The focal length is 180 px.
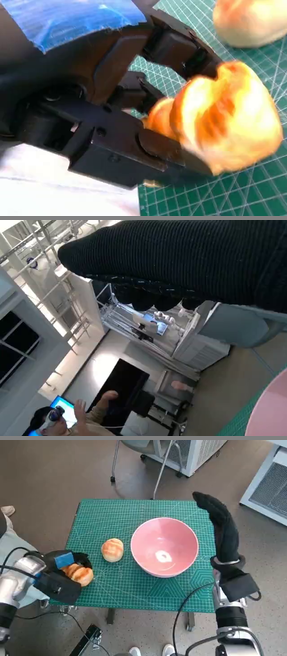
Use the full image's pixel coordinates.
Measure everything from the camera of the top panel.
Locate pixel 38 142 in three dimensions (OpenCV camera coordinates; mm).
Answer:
(-38, 12, 63)

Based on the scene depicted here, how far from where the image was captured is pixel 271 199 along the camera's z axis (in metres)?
0.102

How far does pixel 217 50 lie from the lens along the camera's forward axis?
7.42 inches

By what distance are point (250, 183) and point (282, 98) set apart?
6.5 centimetres

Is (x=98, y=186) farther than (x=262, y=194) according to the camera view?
Yes

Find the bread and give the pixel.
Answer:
(228, 115)

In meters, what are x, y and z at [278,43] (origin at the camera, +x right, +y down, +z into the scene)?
(0.115, -0.056, 0.148)

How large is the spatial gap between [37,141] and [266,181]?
0.127 meters

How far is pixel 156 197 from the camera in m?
0.149

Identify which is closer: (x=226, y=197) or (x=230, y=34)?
(x=226, y=197)

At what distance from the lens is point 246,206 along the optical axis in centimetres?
10.8

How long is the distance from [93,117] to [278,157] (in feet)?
0.379

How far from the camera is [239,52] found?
0.553 feet

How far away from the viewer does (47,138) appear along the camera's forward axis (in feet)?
0.207

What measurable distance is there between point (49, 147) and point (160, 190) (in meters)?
0.112

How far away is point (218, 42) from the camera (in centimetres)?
19.3

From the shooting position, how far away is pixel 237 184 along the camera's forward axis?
0.116m

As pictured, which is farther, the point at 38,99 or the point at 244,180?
the point at 244,180
